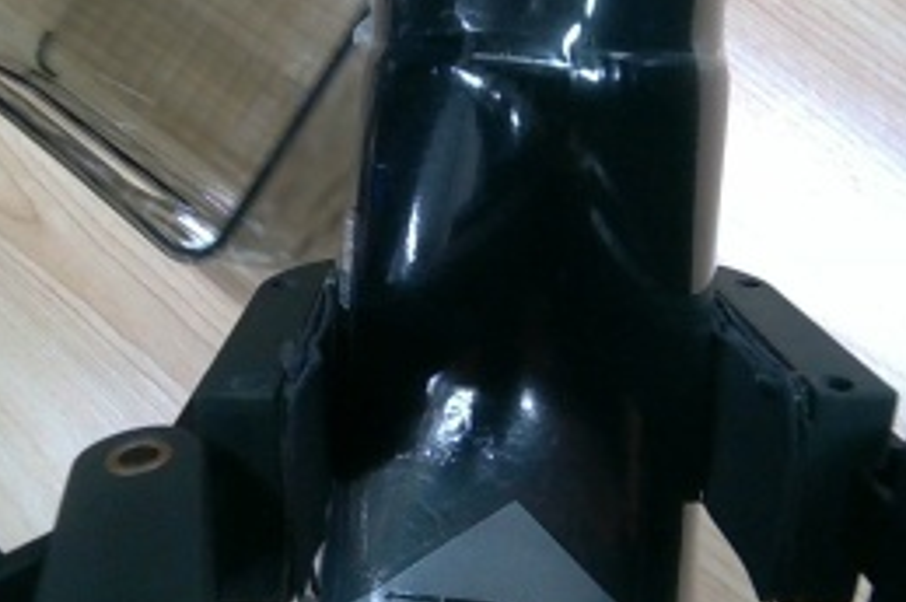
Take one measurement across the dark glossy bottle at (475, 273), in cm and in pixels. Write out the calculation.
Actual span ≈ 3.9 cm
Edges: (344, 263), (700, 292)
Apparent span = √((700 - 344)² + (292 - 263)²) = 357 px
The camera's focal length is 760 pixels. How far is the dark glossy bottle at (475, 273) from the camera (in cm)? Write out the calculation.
Depth = focal length · actual span / apparent span = 760 · 3.9 / 357 = 8.3 cm
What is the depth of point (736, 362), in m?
0.080
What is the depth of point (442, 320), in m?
0.079
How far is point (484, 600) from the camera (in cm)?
7.7
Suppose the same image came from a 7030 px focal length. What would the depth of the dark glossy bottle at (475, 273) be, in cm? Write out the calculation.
Depth = focal length · actual span / apparent span = 7030 · 3.9 / 357 = 76.8 cm
